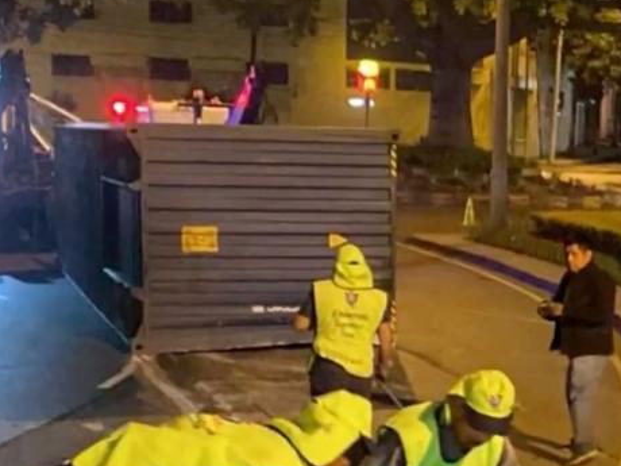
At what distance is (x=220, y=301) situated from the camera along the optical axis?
1513cm

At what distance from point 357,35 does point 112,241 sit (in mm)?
26021

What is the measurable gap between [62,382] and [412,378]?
128 inches

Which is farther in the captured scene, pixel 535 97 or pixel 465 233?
pixel 535 97

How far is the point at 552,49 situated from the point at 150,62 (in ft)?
72.7

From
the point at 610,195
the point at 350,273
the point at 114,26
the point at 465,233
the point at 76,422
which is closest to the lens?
the point at 350,273

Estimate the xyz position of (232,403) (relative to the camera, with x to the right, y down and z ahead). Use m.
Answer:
(-0.66, 1.44, 12.90)

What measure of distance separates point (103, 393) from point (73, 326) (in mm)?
4028

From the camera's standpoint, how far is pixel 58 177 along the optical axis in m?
21.7

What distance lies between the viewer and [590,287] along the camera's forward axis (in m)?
10.9

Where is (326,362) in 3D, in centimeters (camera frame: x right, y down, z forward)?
(9, 77, 907)

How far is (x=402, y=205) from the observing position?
37213 mm

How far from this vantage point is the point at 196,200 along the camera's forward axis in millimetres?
14946

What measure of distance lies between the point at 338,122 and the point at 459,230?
22.6 m

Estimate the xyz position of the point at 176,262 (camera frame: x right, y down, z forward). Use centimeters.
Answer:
(-130, 29, 1494)

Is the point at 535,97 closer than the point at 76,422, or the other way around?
the point at 76,422

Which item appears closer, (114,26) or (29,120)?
(29,120)

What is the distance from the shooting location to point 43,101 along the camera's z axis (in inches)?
1065

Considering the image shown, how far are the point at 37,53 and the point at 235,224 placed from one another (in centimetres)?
3742

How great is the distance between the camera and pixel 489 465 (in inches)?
198

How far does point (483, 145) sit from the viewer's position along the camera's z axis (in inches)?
2381

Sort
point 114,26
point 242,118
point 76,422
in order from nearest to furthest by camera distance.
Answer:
point 76,422 < point 242,118 < point 114,26

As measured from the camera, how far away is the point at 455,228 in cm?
3129
